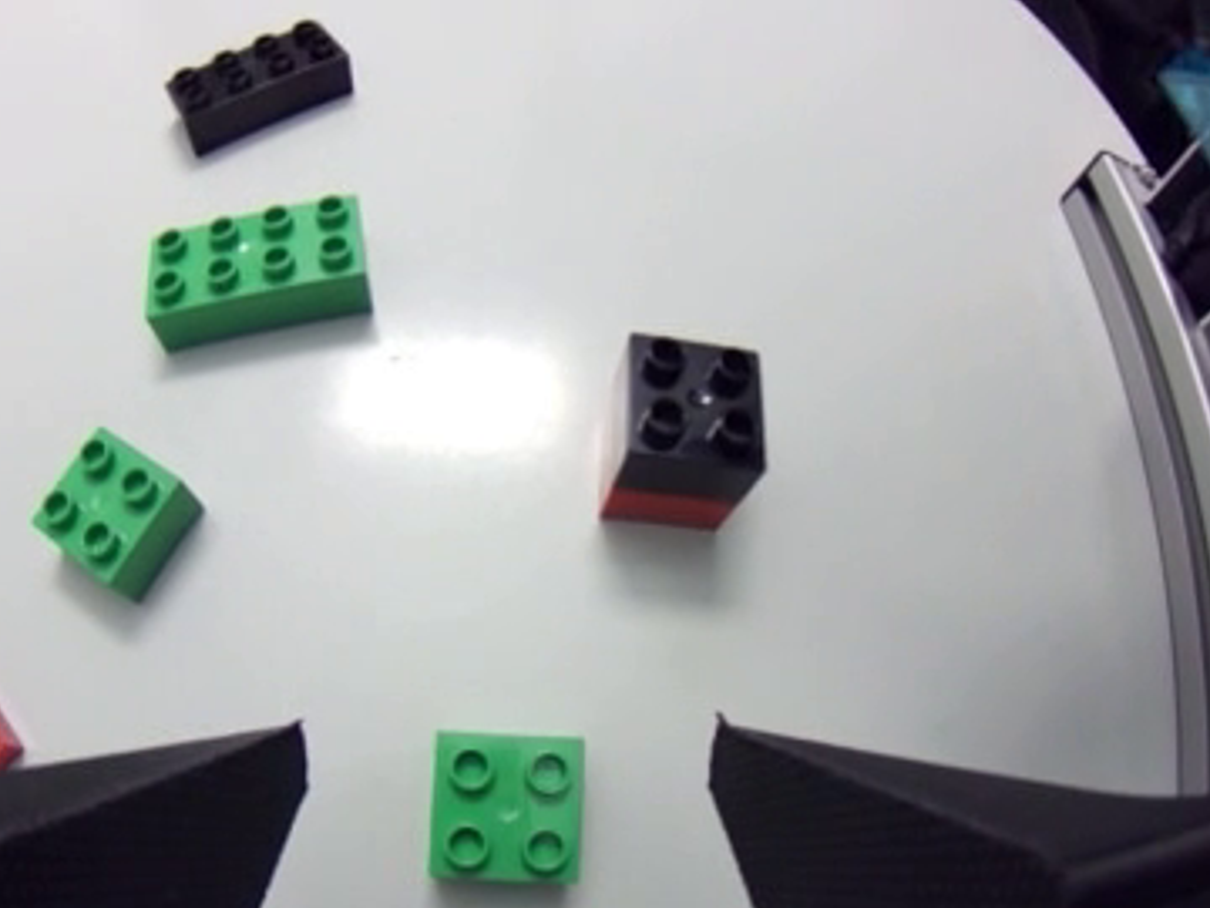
open gripper how much for the small green square plastic brick? Tell me briefly.
Maybe 32 millimetres.

